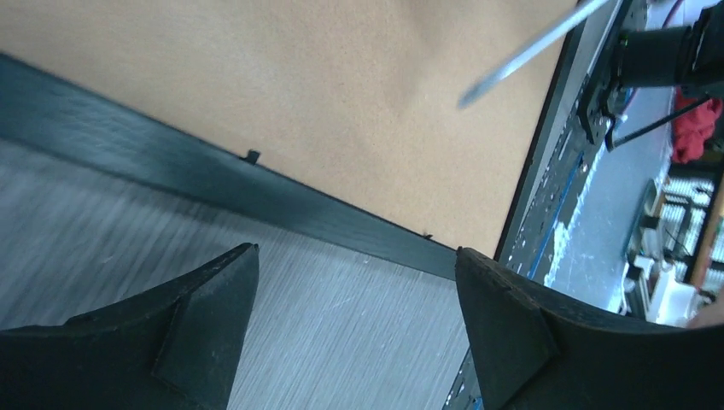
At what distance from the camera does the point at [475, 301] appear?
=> Depth: 0.121 m.
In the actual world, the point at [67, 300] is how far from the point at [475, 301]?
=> 0.135 m
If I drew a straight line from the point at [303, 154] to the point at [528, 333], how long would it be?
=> They're about 0.103 m apart.
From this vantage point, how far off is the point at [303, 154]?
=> It's 0.149 m away.
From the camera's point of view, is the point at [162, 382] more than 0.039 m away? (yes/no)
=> yes
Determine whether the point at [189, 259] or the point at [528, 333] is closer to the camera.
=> the point at [528, 333]
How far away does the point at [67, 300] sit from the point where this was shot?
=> It's 0.121 m away.
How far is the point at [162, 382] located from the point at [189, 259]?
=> Roughly 0.075 m.
